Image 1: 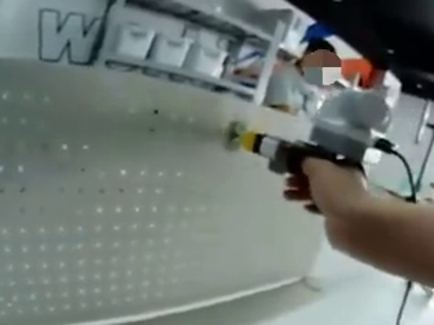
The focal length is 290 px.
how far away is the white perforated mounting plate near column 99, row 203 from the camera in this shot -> 34 centimeters.
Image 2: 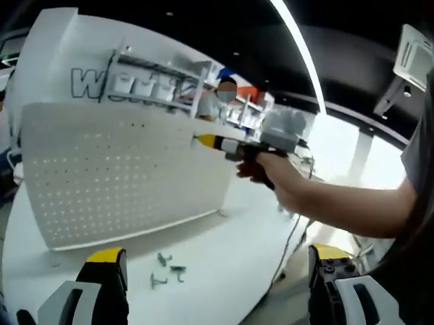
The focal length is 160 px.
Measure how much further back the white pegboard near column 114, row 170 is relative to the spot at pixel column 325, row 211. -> 13 centimeters.
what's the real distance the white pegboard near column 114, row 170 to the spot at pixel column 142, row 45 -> 286 centimeters.
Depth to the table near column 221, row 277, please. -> 37 centimeters.
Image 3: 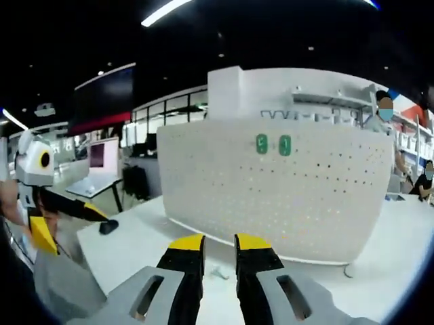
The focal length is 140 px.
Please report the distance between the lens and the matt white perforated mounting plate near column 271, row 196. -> 32 centimeters.
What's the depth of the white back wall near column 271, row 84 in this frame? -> 237 centimeters.
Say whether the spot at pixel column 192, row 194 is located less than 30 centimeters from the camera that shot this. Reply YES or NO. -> NO.
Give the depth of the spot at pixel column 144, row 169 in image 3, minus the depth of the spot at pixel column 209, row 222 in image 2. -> 183 centimeters.
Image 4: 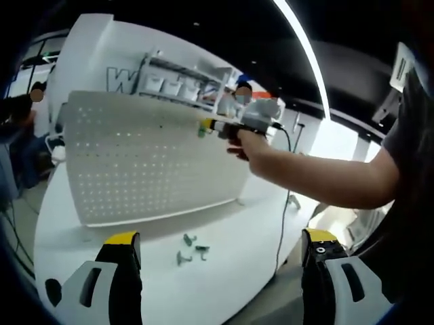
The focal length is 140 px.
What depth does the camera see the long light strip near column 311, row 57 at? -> 147 centimeters.
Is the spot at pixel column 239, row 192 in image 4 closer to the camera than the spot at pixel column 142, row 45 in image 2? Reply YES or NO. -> YES.
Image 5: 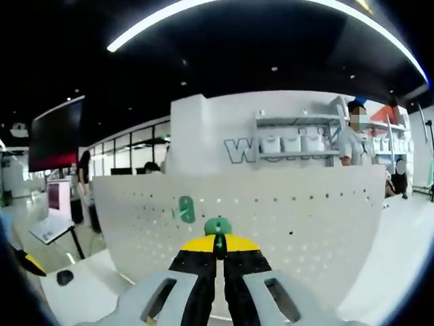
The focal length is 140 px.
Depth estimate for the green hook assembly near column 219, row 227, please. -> 12 centimeters.
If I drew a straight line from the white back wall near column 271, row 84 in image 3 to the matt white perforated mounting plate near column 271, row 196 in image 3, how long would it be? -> 282 centimeters.
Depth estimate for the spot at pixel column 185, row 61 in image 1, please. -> 232 centimeters.
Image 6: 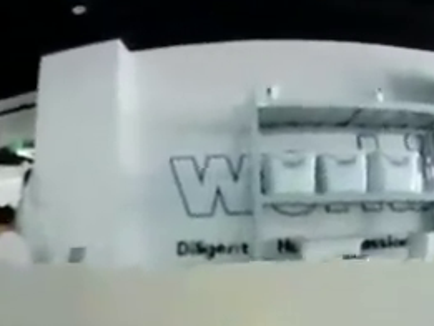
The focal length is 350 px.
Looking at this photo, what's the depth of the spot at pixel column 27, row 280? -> 13 centimeters.
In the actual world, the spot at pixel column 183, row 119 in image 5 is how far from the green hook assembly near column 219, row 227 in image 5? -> 285 centimeters.
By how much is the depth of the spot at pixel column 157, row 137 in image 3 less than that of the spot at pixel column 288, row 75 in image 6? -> 223 centimeters.
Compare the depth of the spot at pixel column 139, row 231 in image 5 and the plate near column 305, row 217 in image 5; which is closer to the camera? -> The plate near column 305, row 217 in image 5.
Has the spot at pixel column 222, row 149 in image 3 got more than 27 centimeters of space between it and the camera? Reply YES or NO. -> YES.
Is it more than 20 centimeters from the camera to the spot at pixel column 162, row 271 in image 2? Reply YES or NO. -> YES.
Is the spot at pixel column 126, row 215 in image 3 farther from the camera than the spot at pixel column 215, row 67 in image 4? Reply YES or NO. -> NO.
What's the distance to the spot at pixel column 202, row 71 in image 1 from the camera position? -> 239 centimeters.
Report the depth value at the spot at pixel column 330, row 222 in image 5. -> 15 centimeters.
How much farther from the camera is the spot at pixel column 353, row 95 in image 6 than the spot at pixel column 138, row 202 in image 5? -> 239 centimeters.
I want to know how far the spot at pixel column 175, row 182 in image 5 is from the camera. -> 22 centimeters.
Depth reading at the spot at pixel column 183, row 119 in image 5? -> 268 centimeters.
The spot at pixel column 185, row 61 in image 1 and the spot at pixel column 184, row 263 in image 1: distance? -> 214 centimeters.
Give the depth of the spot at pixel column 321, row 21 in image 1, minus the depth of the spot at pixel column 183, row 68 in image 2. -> 73 centimeters.
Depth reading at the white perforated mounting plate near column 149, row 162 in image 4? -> 35 centimeters.
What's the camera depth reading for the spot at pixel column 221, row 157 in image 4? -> 52 centimeters.
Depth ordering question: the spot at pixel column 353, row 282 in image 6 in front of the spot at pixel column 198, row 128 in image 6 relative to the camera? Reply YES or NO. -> YES.
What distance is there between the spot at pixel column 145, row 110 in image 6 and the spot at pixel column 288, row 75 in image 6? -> 116 centimeters.
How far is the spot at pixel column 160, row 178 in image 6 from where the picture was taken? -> 268 centimeters.
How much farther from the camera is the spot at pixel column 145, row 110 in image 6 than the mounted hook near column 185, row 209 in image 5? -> 256 centimeters.
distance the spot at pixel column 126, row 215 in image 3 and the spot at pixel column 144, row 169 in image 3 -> 216 centimeters.
